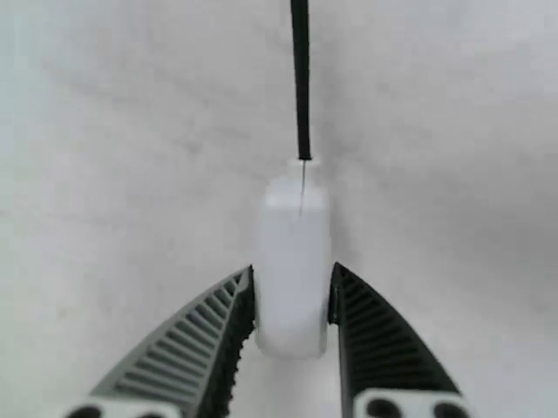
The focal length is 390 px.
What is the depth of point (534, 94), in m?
0.12
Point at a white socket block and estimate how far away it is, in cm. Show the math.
Location: (293, 260)
Endpoints: (256, 259), (330, 259)
Size in pixels = 330 - 256 = 74 px
Physical size ≈ 2.1 cm
Depth = focal length · physical size / size in pixels = 390 · 2.1 / 74 = 11.1 cm
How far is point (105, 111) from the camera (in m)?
0.15
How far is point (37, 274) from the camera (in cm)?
17.9
